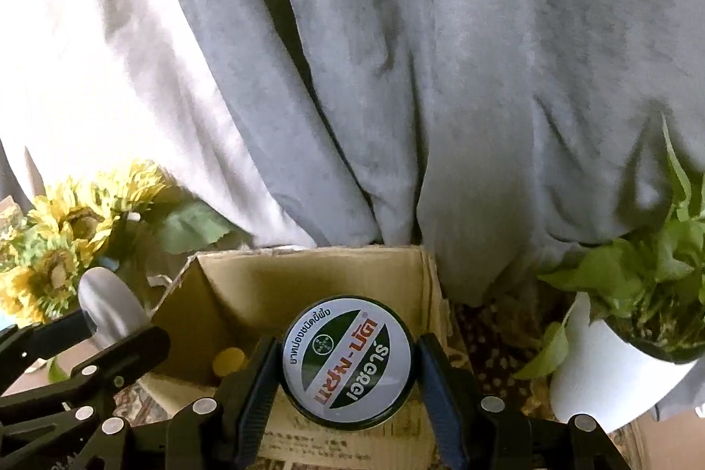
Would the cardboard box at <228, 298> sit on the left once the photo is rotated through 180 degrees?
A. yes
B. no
B.

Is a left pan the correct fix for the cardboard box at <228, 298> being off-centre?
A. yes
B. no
A.

